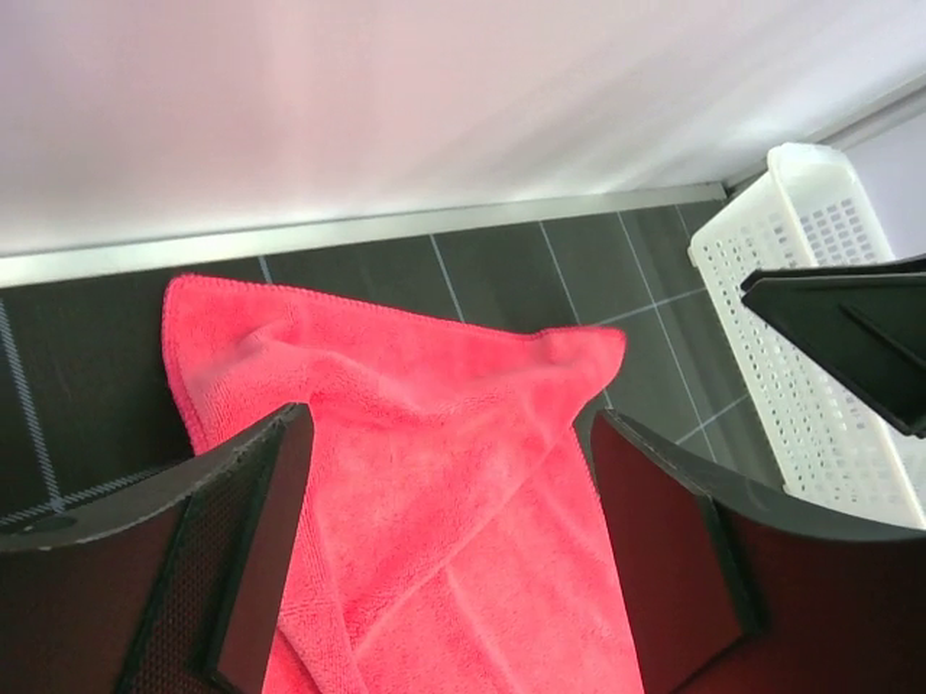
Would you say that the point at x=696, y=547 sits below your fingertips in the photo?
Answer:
Yes.
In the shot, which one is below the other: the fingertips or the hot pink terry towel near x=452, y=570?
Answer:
In the shot, the hot pink terry towel near x=452, y=570 is below the fingertips.
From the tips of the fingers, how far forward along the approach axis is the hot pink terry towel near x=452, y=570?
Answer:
Estimated 0.017 meters.
